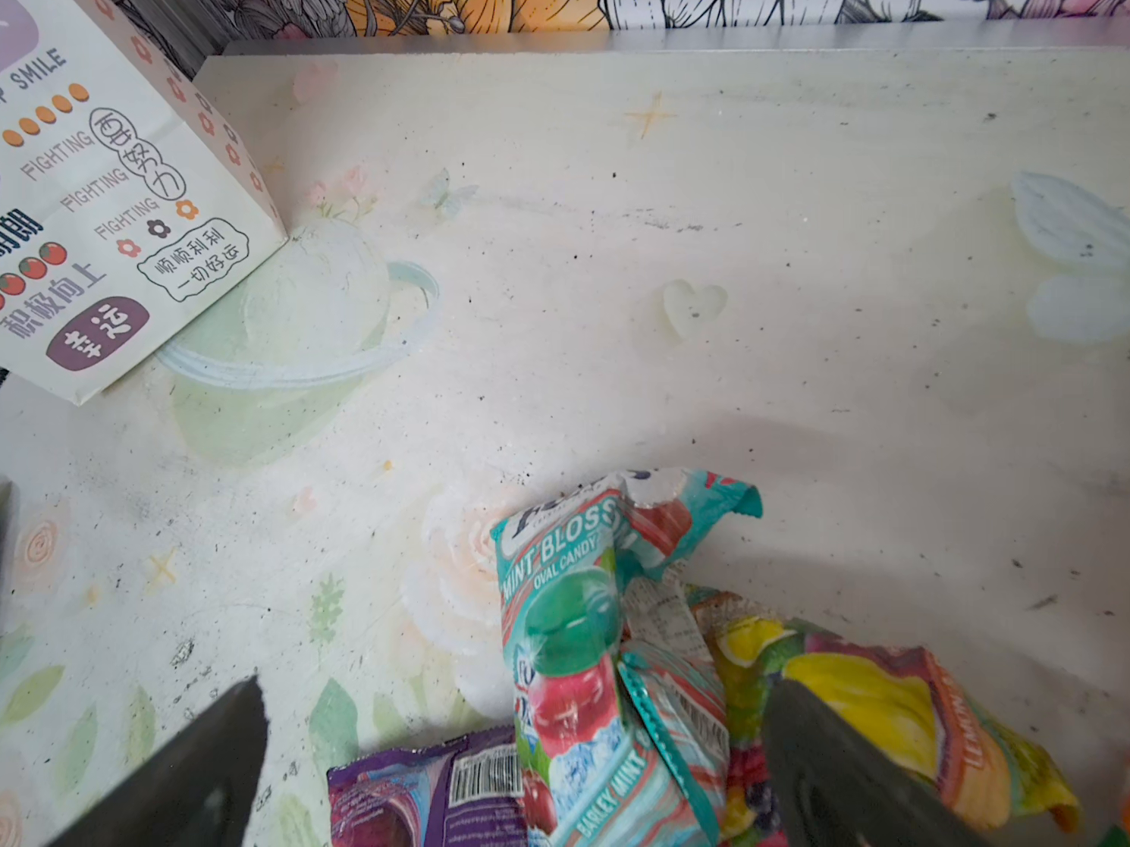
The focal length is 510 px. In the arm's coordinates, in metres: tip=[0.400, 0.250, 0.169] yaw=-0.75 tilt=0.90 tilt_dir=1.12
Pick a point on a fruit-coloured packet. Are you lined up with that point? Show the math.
Fruit-coloured packet: pixel (616, 700)
Going straight down, the gripper lands at: (592, 680)
Offset right in the picture ≈ 0.008 m
Offset up in the picture ≈ -0.005 m
Picture right, in the arm's axes = (cos(yaw), sin(yaw)) = (cos(-0.75), sin(-0.75)) = (0.732, -0.682)
Picture up, in the arm's axes = (-sin(yaw), cos(yaw)) = (0.682, 0.732)
Move = offset right · picture right + offset up · picture up = 0.008 · (0.732, -0.682) + (-0.005) · (0.682, 0.732) = (0.002, -0.009) m
Target = tip + move = (0.400, 0.250) + (0.002, -0.009) = (0.402, 0.241) m
Length of the move = √(0.002² + (-0.009)²) = 0.009 m
Lined up (within 0.02 m)? 0.009 < 0.02, so yes
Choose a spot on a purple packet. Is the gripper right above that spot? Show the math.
Purple packet: pixel (440, 795)
Going straight down, the gripper lands at: (592, 680)
Offset right in the picture ≈ -0.074 m
Offset up in the picture ≈ -0.043 m
Picture right, in the arm's axes = (cos(yaw), sin(yaw)) = (cos(-0.75), sin(-0.75)) = (0.732, -0.682)
Picture up, in the arm's axes = (-sin(yaw), cos(yaw)) = (0.682, 0.732)
Move = offset right · picture right + offset up · picture up = -0.074 · (0.732, -0.682) + (-0.043) · (0.682, 0.732) = (-0.083, 0.019) m
Target = tip + move = (0.400, 0.250) + (-0.083, 0.019) = (0.317, 0.269) m
Length of the move = √((-0.083)² + 0.019²) = 0.085 m
Lined up (within 0.02 m)? 0.085 ≥ 0.02, so no
